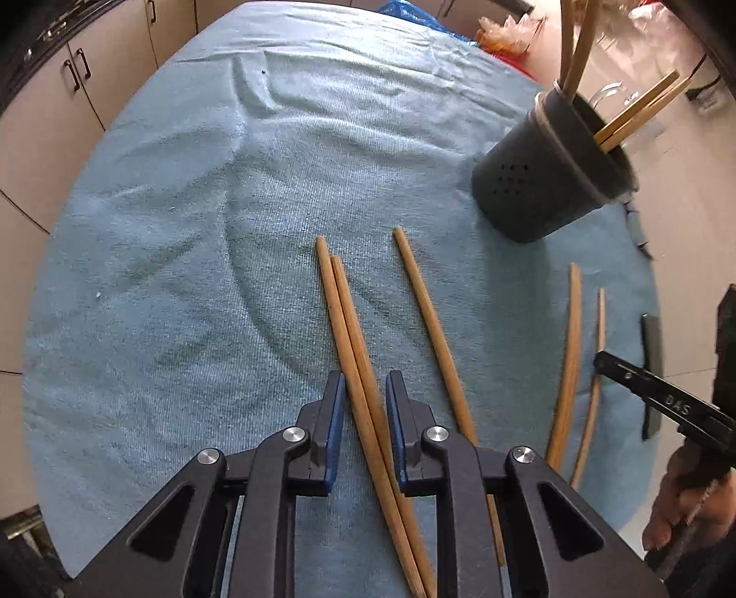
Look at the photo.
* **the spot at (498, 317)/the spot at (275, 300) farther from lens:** spot at (498, 317)
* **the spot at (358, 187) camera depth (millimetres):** 156
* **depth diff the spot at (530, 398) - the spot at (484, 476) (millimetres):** 89
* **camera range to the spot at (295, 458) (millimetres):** 72
